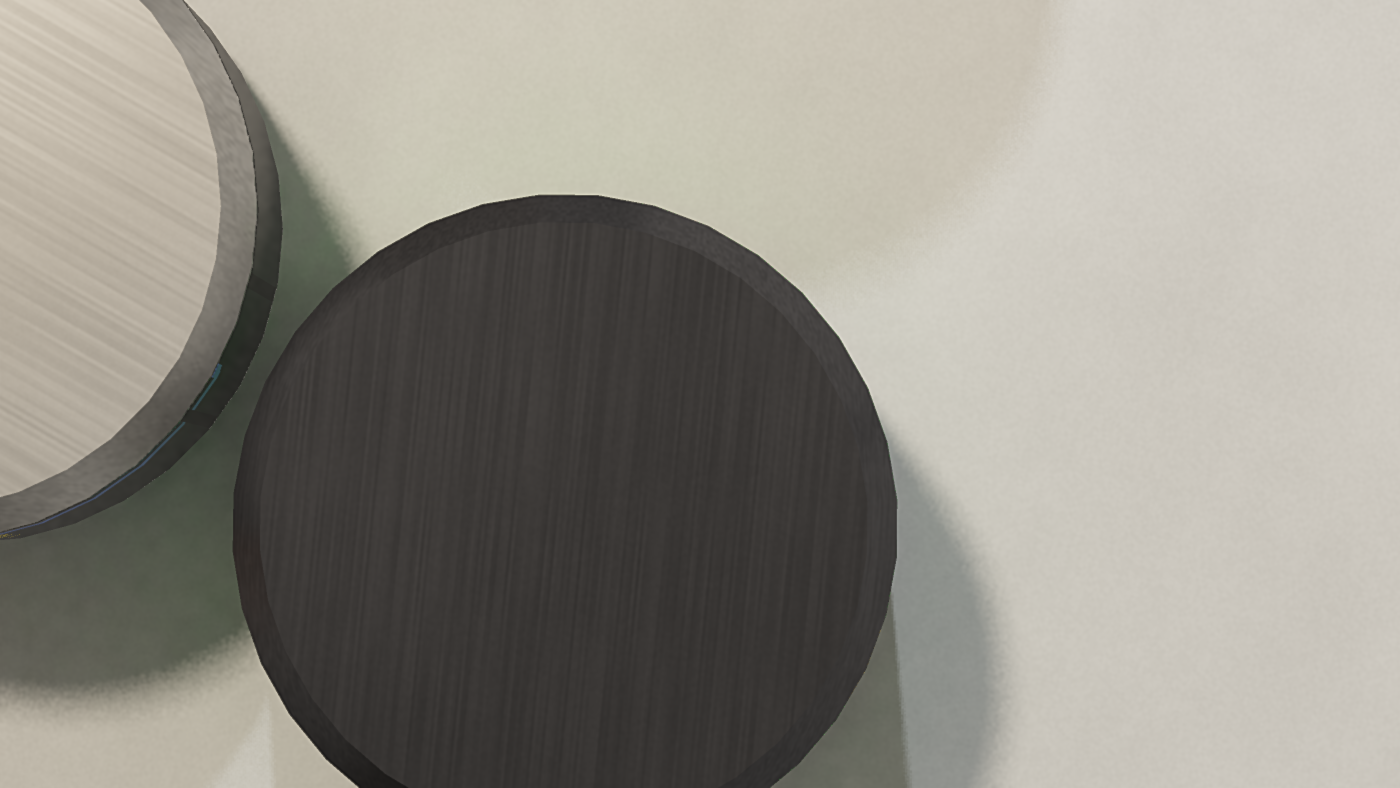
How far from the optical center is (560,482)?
1.360 feet

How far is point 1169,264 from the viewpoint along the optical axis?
451 millimetres

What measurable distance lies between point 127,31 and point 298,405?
0.052m

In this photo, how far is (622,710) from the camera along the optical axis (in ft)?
1.356

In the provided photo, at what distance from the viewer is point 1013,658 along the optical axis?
1.472ft

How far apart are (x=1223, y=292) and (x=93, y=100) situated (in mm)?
155

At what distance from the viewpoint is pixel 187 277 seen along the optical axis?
0.415 metres

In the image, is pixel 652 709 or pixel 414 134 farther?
pixel 414 134

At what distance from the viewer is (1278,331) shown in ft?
1.479

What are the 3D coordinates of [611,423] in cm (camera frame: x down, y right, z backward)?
(0.4, -1.1, -41.5)

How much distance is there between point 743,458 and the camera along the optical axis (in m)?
0.415

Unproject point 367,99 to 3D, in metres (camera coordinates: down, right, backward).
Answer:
(-0.041, -0.046, -0.452)

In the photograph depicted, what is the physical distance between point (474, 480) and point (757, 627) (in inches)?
1.59

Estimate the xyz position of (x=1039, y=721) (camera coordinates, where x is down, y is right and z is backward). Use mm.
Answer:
(45, 46, -448)

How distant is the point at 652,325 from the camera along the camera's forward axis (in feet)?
1.363

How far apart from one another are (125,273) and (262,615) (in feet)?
0.153

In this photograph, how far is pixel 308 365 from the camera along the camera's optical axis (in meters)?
0.415

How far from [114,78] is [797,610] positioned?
110 millimetres

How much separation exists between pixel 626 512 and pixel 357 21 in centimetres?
8.5

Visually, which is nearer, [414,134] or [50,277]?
[50,277]
